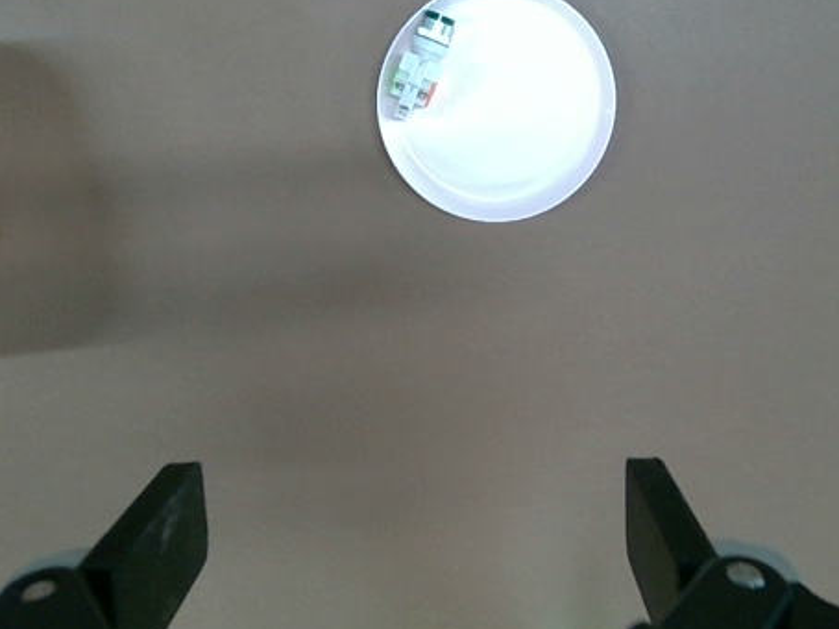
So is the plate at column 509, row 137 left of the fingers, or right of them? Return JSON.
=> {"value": "right"}
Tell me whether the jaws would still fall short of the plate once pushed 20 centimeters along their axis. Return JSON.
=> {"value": true}
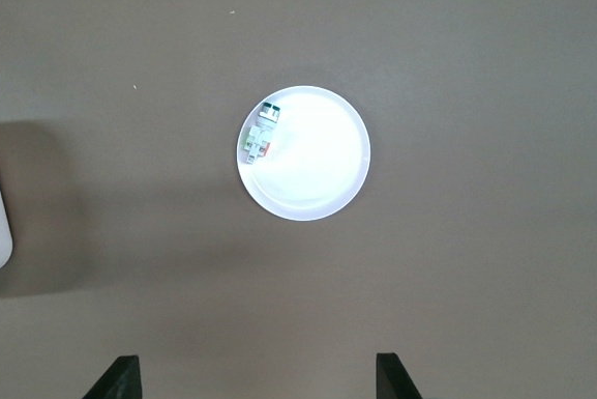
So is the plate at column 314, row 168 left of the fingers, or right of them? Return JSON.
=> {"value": "right"}
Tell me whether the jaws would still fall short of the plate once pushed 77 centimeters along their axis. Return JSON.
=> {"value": false}
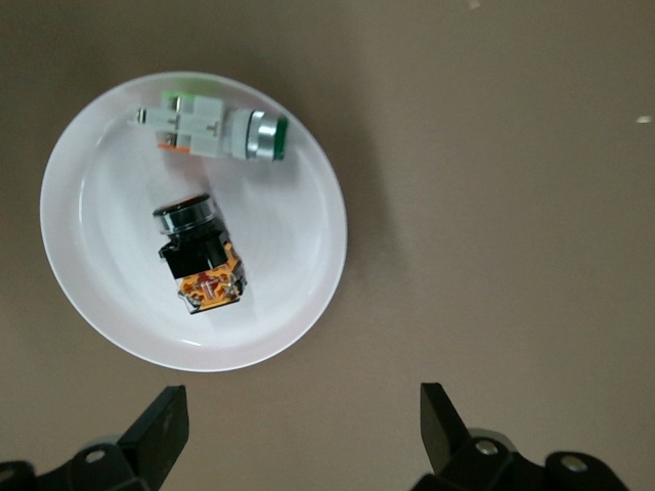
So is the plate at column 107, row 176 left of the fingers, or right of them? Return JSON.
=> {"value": "left"}
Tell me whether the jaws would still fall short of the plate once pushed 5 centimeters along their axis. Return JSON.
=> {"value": true}
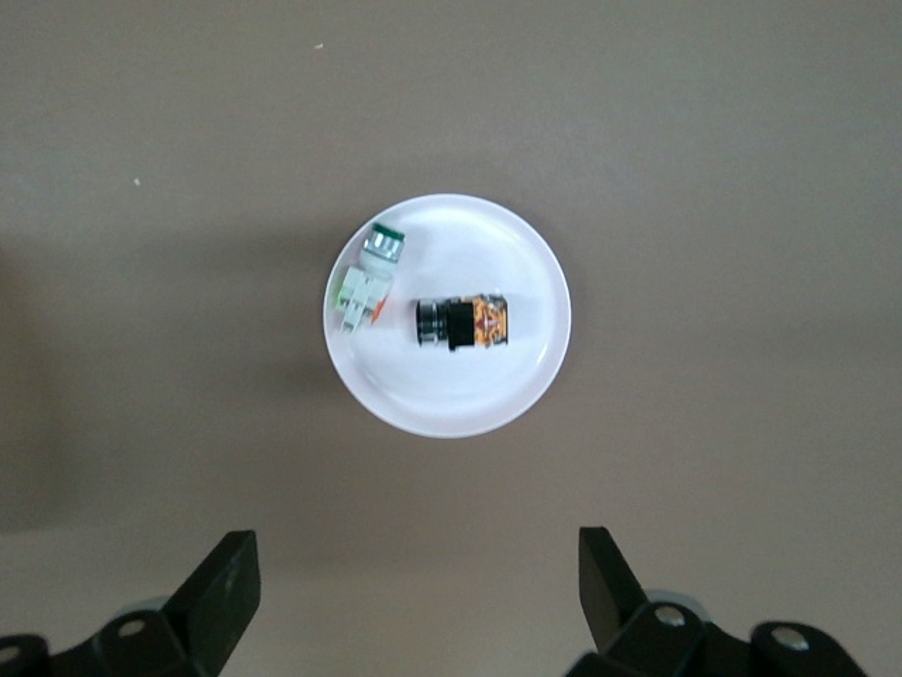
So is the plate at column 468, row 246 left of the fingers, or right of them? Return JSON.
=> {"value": "right"}
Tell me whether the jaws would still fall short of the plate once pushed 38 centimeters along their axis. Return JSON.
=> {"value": false}
